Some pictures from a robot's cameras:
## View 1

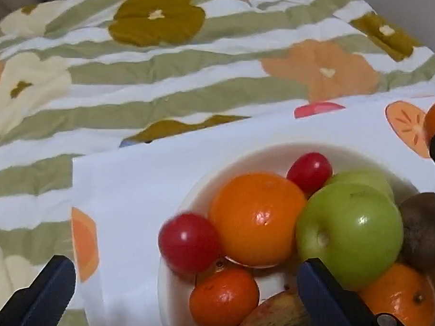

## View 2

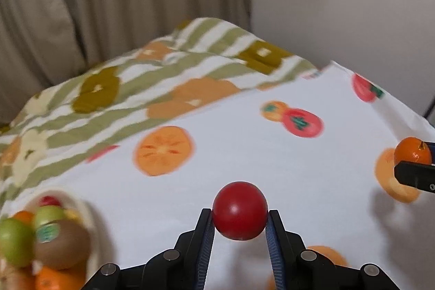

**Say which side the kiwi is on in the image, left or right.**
left

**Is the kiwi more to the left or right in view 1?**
right

